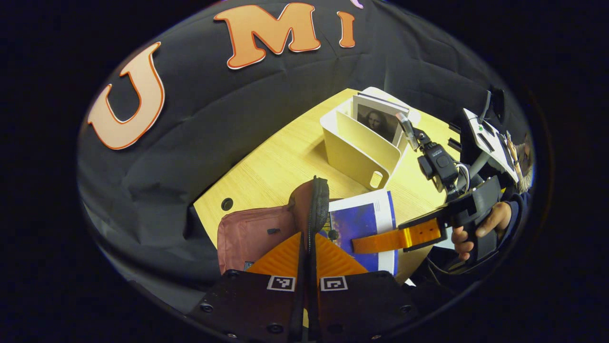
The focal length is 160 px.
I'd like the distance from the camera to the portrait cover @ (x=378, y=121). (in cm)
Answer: roughly 37.9 cm
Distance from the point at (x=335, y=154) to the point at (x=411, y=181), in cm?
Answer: roughly 29.1 cm
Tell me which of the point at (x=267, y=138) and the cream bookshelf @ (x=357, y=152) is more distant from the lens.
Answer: the point at (x=267, y=138)
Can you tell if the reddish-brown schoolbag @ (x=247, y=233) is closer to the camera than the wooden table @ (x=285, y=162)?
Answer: yes
